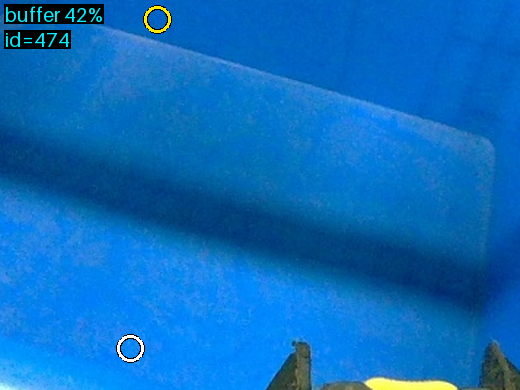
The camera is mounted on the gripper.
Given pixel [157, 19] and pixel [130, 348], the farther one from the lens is pixel [157, 19].
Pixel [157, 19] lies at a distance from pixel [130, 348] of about 252mm.
